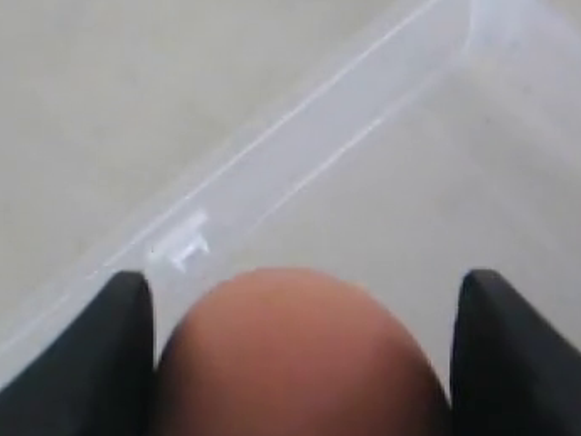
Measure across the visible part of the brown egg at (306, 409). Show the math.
Actual size ≈ 3.8 cm
Edge pixels: (157, 409), (448, 409)
Size in pixels = 448 - 157 = 291 px
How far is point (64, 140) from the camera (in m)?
0.40
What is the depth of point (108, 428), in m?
0.09
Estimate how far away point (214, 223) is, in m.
0.37
